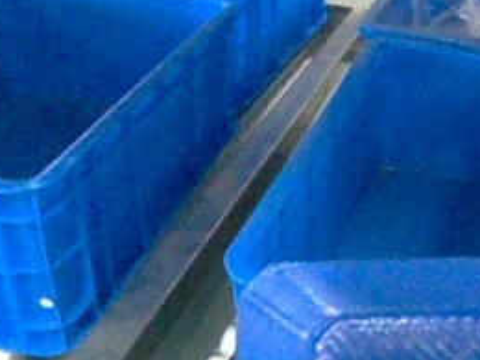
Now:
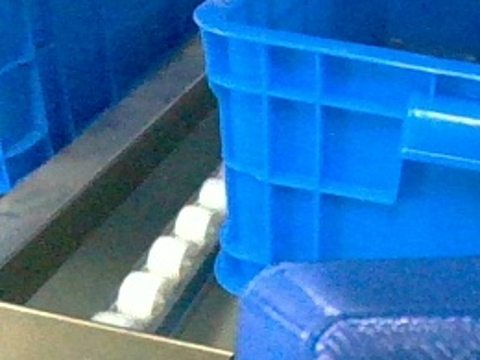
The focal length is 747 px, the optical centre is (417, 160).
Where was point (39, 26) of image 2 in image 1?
[90, 215]
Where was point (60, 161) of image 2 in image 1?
[107, 323]
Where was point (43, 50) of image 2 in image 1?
[92, 232]
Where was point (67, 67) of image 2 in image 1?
[110, 237]
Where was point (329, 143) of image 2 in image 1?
hidden
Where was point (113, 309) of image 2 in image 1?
out of view
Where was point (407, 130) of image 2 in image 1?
out of view
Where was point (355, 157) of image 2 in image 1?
out of view
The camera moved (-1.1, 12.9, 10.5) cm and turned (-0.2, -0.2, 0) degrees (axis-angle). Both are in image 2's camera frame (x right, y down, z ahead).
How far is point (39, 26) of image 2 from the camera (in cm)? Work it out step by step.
Same point in image 1: (90, 215)
Lens distortion: small
Without the rotation = (90, 215) rotated by (0.2, 0.2, 0) degrees = (93, 212)
Disparity in y = 212 − 26 = 186 px
Pixels from centre = 212 − 160 = 52 px
Depth = (focal length × move down − pixels from centre × move ahead) / disparity = (747 × 12.9 − 52 × 10.5) / 186 = (9636.3 − 546) / 186 = 9090.3 / 186 = 48.9 cm
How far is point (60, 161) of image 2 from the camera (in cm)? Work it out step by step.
Same point in image 1: (107, 323)
Lens distortion: small
Without the rotation = (107, 323) rotated by (0.2, 0.2, 0) degrees = (110, 320)
Disparity in y = 320 − 161 = 159 px
Pixels from centre = 320 − 160 = 160 px
Depth = (focal length × move down − pixels from centre × move ahead) / disparity = (747 × 12.9 − 160 × 10.5) / 159 = (9636.3 − 1680) / 159 = 7956.3 / 159 = 50.0 cm
